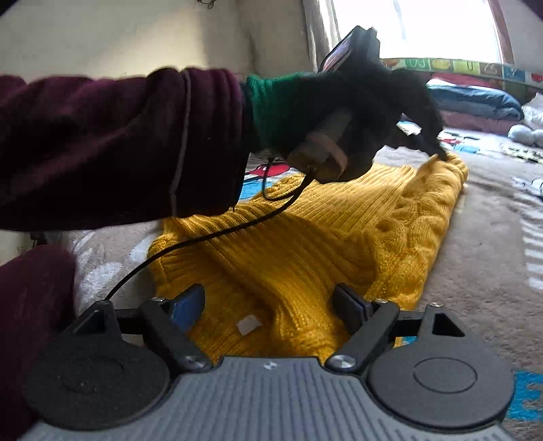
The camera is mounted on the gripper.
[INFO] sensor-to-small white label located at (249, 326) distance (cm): 13.4
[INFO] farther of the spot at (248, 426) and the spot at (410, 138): spot at (410, 138)
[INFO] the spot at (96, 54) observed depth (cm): 118.7
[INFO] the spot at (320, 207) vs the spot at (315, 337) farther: spot at (320, 207)
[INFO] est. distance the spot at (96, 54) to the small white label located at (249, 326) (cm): 210.4
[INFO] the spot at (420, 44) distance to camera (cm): 113.8
